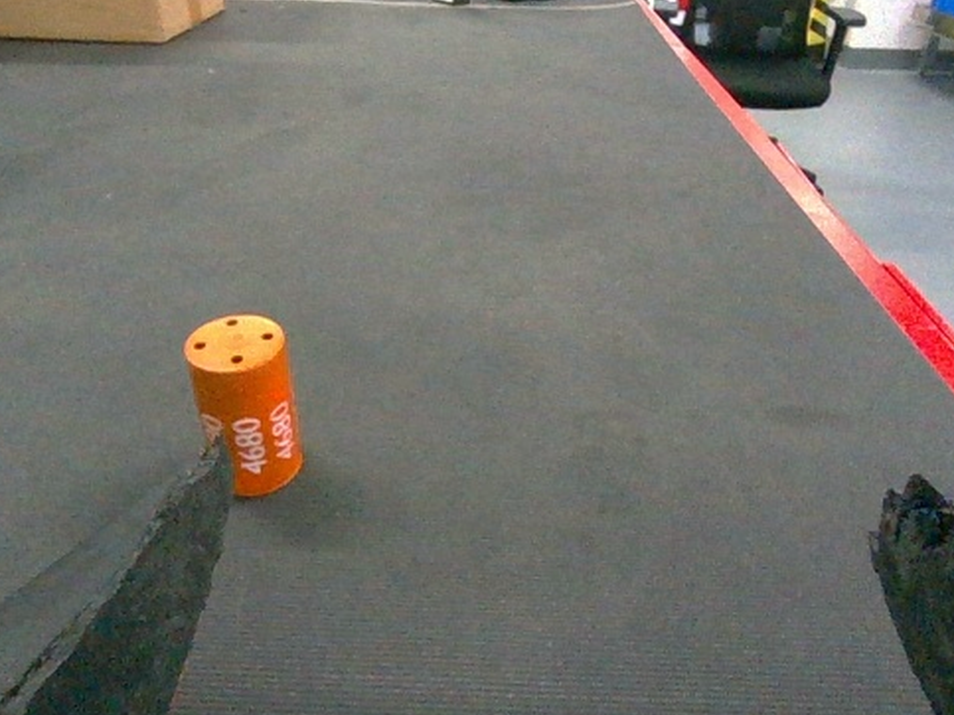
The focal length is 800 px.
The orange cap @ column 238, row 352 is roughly 4.3 centimeters across.
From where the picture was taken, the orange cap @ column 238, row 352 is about 36.1 centimeters away.
